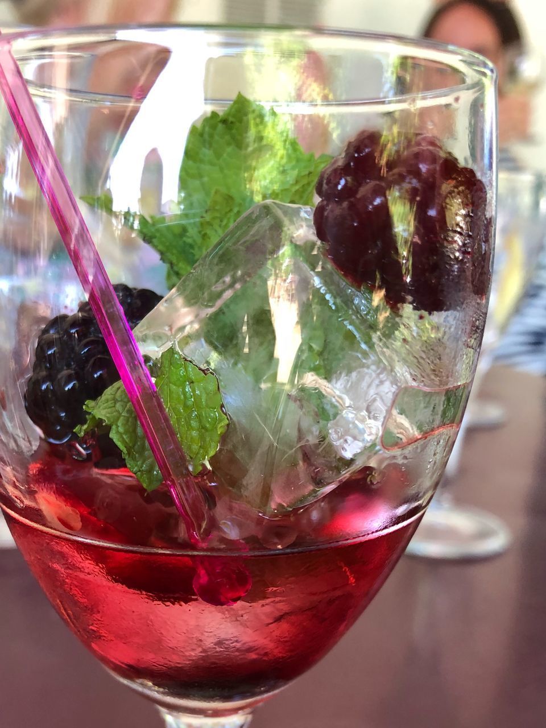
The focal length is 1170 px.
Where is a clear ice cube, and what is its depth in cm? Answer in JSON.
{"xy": [289, 359], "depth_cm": 15.9}
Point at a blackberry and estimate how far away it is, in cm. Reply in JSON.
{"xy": [418, 227], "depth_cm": 16.3}
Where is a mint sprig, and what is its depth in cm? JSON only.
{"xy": [224, 181], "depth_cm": 17.5}
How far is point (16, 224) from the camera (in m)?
0.17
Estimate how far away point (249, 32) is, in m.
0.17
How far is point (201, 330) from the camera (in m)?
0.16
